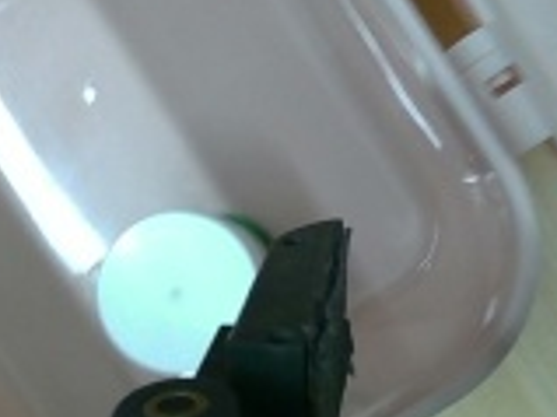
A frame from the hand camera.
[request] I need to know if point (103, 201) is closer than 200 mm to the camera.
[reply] no
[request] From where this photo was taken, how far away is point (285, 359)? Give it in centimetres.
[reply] about 7.4 cm
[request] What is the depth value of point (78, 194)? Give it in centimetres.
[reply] about 24.9 cm
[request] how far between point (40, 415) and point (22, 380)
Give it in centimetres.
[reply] about 1.2 cm
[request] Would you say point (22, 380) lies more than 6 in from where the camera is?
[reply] yes
